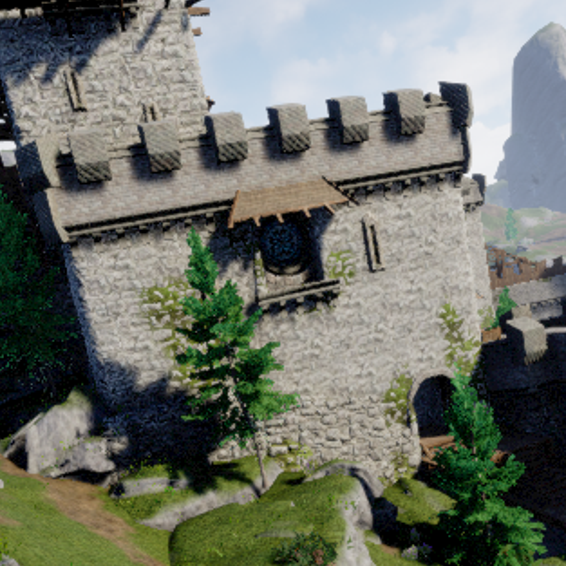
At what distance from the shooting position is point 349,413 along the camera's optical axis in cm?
2813

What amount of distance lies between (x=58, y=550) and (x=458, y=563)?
15.3m

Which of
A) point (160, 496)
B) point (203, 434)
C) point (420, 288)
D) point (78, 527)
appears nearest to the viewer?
point (78, 527)

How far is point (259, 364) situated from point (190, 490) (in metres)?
5.84

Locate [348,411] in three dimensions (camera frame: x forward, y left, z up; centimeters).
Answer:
(2815, -320, -642)

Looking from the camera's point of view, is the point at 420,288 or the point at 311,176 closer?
the point at 311,176

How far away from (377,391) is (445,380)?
14.6 feet

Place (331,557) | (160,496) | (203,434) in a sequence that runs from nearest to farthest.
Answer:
(331,557)
(160,496)
(203,434)

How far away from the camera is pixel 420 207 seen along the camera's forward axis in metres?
30.5

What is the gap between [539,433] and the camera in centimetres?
3131

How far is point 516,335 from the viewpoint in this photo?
30.5m

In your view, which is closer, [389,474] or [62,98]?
[389,474]

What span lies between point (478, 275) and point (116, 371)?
54.7 meters

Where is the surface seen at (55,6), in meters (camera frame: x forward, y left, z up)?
(30.19, 11.02, 12.88)

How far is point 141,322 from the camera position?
2538 centimetres

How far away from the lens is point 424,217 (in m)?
30.6

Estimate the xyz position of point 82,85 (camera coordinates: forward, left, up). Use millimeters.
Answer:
(30641, 10066, 9480)

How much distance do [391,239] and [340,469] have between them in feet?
39.4

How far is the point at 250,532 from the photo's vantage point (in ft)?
62.9

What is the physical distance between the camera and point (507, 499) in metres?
27.2

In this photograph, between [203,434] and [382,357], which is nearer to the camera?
[203,434]

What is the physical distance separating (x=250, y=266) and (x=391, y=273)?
24.0 feet

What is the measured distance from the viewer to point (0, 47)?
1165 inches
